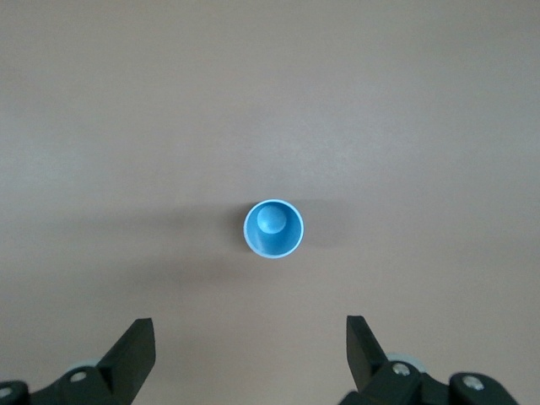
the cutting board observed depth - not in frame
cup pixel - (273, 229)
point (278, 350) camera depth - 0.56m
